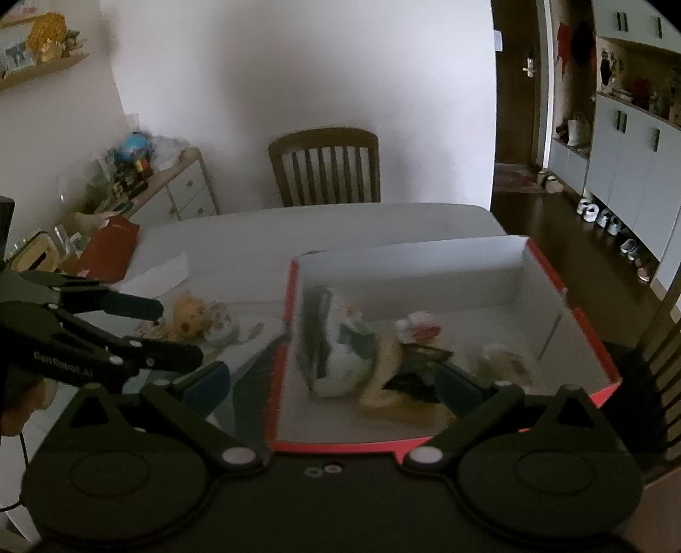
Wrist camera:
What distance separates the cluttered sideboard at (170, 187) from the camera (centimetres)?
Depth: 105.7cm.
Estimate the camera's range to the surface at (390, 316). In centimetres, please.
I'd estimate 39.6cm.
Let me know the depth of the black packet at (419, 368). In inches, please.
Approximately 10.8in.
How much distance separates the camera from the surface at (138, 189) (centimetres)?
96.8cm, roughly.
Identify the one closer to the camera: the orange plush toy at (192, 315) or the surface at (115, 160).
The orange plush toy at (192, 315).
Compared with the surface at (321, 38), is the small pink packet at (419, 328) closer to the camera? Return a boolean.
true
